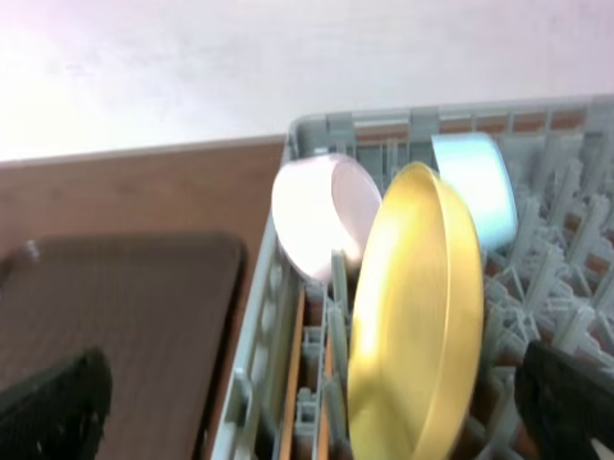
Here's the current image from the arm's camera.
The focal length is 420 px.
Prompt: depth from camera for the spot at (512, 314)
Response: Around 35.2 cm.

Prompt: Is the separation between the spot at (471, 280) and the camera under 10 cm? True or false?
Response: False.

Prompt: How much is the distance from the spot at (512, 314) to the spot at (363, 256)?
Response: approx 13.9 cm

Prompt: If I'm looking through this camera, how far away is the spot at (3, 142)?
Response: Approximately 67.0 cm.

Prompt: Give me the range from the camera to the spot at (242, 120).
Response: It's 63.2 cm away.

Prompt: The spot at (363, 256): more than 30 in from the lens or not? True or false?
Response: False.

